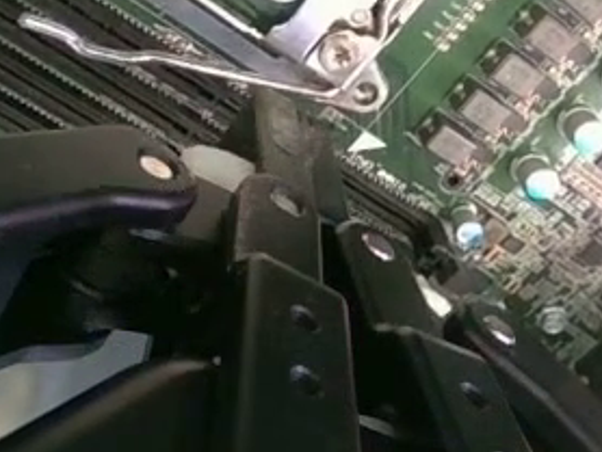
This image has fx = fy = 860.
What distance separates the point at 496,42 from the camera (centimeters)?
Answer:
19.1
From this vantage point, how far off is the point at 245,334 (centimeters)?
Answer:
8.6
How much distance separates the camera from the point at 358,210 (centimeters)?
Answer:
21.0
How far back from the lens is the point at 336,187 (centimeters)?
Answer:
14.3
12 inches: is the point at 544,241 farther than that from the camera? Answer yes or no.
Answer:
no
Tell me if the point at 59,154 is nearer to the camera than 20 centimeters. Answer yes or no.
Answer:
yes
